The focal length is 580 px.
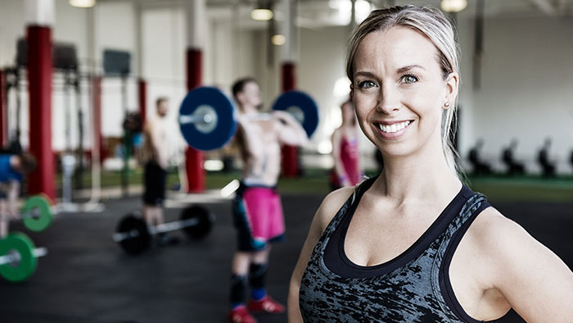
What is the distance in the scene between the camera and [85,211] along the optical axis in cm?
686

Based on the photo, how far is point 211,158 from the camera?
45.7 ft

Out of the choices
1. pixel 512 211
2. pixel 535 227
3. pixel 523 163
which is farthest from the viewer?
pixel 523 163

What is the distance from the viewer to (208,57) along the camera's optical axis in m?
14.6

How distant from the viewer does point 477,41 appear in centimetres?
620

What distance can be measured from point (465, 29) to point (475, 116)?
1892mm

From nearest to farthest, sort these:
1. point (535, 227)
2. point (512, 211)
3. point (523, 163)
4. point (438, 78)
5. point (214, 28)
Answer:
point (438, 78), point (535, 227), point (512, 211), point (523, 163), point (214, 28)

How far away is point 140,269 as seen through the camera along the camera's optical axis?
13.3ft

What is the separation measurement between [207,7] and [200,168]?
5.52 metres

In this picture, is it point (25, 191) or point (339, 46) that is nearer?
point (25, 191)

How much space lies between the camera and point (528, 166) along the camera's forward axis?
12398 mm

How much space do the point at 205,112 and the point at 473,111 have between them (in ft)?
37.2

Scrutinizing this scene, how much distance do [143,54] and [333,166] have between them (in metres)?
9.60

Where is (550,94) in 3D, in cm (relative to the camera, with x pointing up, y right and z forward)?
(137, 542, 1200)

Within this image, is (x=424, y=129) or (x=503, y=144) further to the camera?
(x=503, y=144)

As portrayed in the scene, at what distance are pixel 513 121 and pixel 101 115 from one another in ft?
28.6

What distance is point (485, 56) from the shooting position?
12.4 m

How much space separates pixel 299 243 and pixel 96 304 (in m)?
2.09

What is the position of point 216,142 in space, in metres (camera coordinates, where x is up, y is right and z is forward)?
(0.08, -0.28, 2.37)

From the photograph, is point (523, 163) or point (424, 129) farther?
point (523, 163)

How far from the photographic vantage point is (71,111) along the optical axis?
1173 centimetres

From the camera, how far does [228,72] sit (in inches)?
577

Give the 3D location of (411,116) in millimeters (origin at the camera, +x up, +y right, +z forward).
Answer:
(52, 142, 664)
